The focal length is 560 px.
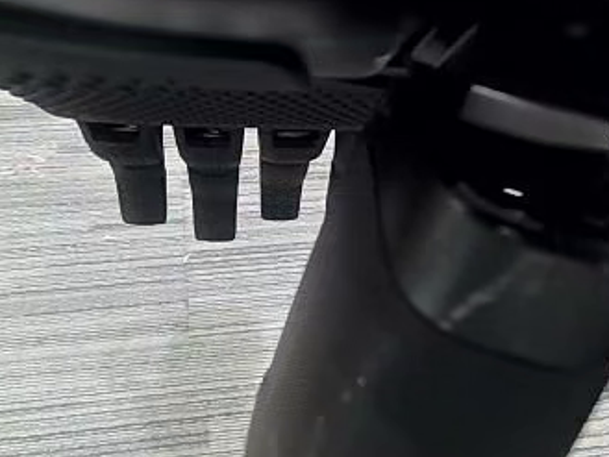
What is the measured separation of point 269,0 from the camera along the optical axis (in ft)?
0.189

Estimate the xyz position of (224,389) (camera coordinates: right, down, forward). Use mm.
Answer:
(-82, 164, 563)

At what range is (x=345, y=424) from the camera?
0.083 m

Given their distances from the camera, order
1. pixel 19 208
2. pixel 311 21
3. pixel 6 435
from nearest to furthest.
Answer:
pixel 311 21, pixel 6 435, pixel 19 208

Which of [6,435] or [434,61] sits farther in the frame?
[6,435]

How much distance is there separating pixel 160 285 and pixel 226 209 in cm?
41.9

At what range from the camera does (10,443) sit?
52.3 cm

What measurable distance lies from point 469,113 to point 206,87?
1.30 inches

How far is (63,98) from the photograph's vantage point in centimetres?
7.6

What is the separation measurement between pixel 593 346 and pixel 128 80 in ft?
0.215

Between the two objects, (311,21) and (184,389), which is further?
(184,389)

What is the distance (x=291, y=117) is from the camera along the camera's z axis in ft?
0.267

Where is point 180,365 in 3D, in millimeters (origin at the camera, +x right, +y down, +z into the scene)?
(-129, 142, 571)

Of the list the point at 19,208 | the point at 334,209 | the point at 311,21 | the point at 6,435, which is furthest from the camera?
the point at 19,208

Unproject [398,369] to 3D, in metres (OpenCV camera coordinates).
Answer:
(0.012, 0.019, 0.075)

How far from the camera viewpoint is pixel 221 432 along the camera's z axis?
0.543 m

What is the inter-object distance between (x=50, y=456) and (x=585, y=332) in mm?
568

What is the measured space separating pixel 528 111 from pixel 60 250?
63.8 centimetres

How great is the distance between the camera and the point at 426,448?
3.06 inches

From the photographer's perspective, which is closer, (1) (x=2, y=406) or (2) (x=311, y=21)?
(2) (x=311, y=21)

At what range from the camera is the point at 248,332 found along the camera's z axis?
0.593 meters

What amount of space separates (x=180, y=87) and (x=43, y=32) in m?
0.018

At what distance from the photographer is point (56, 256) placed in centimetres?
62.0
